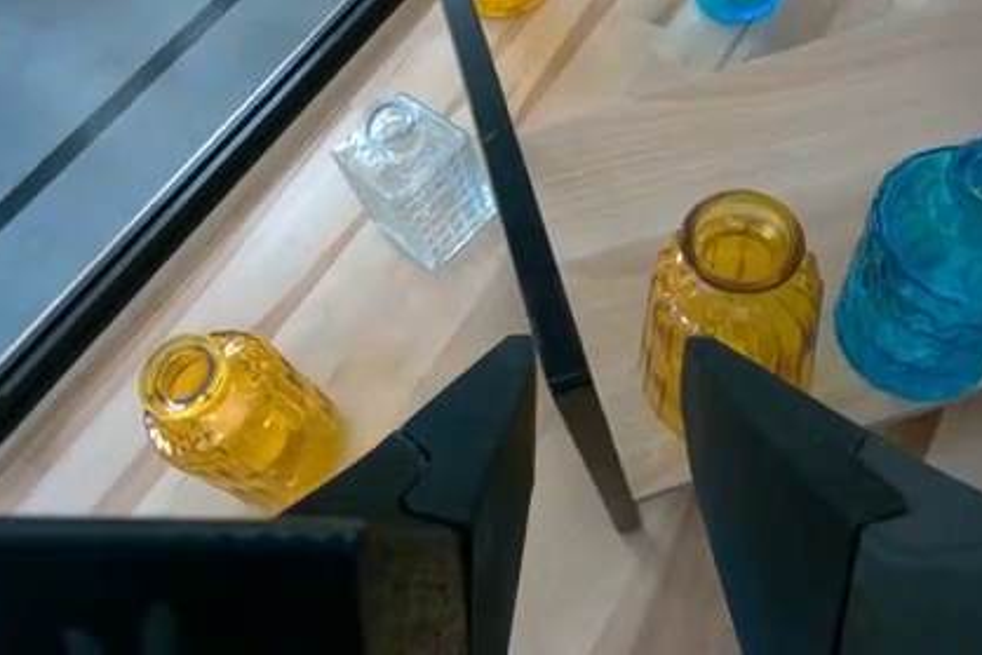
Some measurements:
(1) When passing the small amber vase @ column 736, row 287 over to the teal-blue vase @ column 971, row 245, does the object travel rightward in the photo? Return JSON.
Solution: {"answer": "yes"}
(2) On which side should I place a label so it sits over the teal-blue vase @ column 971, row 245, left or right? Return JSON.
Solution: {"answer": "right"}
